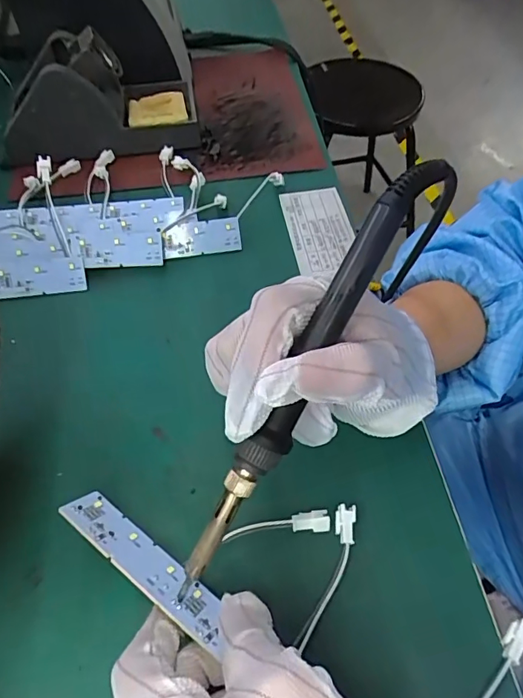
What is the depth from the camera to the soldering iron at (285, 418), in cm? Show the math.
Opposite edges: (452, 169), (178, 594)
Actual size parallel to the image plane ~ 20.6 cm
Apparent size = sqrt((452 - 178)**2 + (594 - 169)**2) = 506 px
Focal length ~ 480 px
Depth = focal length * actual size / apparent size = 480 * 20.6 / 506 = 19.5 cm
